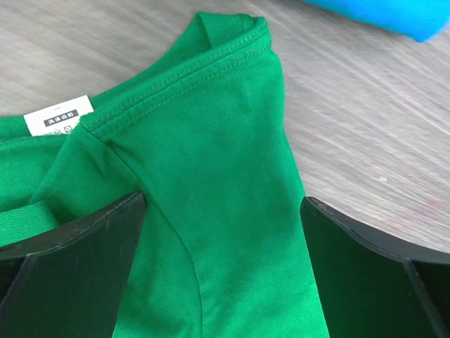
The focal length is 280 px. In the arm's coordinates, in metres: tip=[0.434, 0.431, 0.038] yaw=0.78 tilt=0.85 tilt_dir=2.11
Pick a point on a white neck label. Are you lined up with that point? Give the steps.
White neck label: pixel (59, 115)
Where the gripper would land if it went straight down: (217, 199)
Error right in the image ≈ -0.081 m
Error up in the image ≈ 0.045 m
Image right, in the arm's axes = (cos(yaw), sin(yaw)) = (cos(0.78), sin(0.78)) = (0.711, 0.703)
Image up, in the arm's axes = (-sin(yaw), cos(yaw)) = (-0.703, 0.711)
Move = error right * image right + error up * image up = -0.081 * (0.711, 0.703) + 0.045 * (-0.703, 0.711) = (-0.089, -0.025) m
Goal = tip + move = (0.434, 0.431) + (-0.089, -0.025) = (0.345, 0.406) m
Length of the move = sqrt((-0.089)^2 + (-0.025)^2) = 0.092 m
Lined up (within 0.02 m)? 0.092 >= 0.02, so no
